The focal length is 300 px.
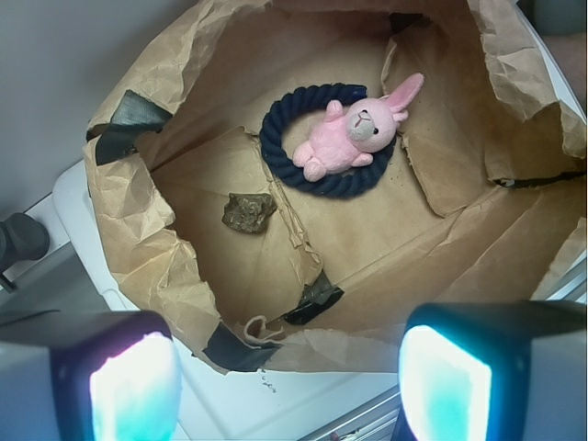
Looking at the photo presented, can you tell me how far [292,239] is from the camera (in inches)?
9.35

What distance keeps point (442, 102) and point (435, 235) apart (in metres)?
0.109

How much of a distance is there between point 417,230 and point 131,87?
0.221 m

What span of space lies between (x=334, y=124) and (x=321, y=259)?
0.340ft

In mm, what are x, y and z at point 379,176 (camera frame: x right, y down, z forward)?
(79, -37, 236)

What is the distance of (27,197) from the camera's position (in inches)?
9.80

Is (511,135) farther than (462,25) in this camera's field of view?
Yes

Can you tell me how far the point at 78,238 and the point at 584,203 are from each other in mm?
335

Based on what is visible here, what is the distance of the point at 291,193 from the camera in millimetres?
244

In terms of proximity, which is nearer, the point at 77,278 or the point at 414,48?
the point at 414,48

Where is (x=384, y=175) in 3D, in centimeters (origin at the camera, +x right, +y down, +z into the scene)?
(8.6, -4.0, 24.6)

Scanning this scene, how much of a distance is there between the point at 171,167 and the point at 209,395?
0.191 metres

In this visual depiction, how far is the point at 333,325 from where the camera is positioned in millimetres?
215

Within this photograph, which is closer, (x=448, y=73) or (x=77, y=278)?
(x=448, y=73)

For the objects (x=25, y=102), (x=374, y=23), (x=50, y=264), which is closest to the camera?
(x=25, y=102)

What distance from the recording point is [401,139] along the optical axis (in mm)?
243

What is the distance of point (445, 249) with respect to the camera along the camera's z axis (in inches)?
8.96

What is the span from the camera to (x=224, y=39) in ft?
0.646

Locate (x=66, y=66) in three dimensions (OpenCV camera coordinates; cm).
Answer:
(-12.8, -9.5, 16.9)

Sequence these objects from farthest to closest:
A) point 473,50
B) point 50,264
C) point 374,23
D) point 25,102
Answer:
1. point 50,264
2. point 374,23
3. point 473,50
4. point 25,102

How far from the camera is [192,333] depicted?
133 millimetres

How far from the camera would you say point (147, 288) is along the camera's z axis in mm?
143

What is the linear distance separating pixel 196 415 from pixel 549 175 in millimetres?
313
